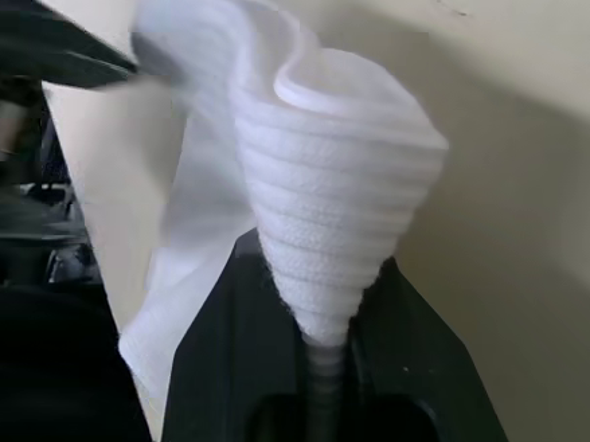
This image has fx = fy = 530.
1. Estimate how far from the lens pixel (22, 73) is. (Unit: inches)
I'd say 6.3 in.
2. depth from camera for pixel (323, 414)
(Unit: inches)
Roughly 2.6 in from the viewpoint.
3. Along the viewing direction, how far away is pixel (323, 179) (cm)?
6.1 cm.
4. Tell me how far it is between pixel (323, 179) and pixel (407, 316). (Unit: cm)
About 1.9 cm apart.
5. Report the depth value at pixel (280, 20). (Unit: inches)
About 3.6 in from the camera.
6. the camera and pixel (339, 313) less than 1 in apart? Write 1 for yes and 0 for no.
0
